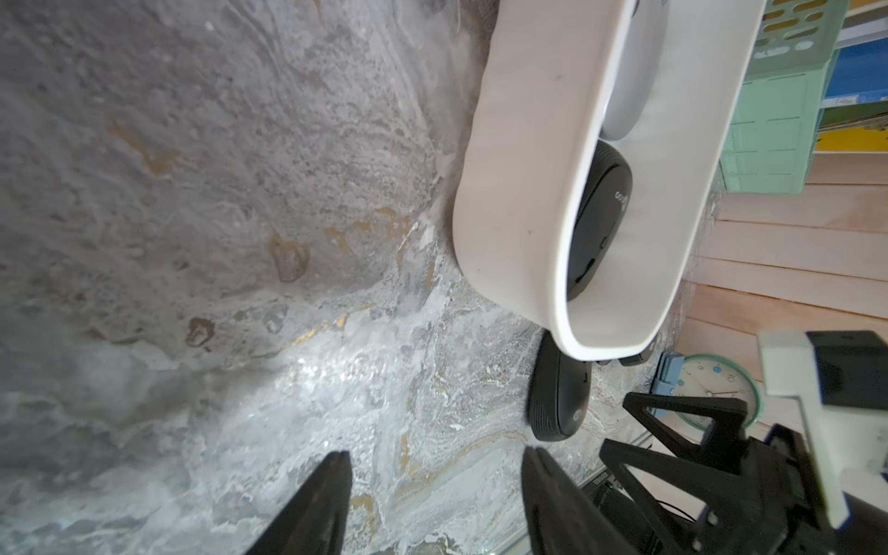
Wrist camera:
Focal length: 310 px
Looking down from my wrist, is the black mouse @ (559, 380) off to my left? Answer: no
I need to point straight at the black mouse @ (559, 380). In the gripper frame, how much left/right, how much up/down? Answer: right by 8.7cm, then down by 6.8cm
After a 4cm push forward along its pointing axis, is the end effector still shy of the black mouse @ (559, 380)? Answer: yes
